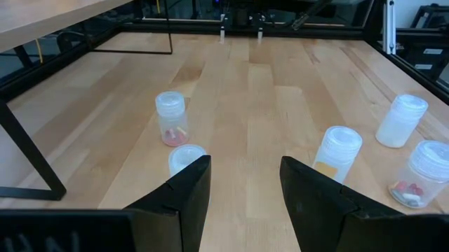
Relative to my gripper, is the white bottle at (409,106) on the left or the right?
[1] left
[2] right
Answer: [2] right
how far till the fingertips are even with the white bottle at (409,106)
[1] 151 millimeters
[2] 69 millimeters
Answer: [1] 151 millimeters
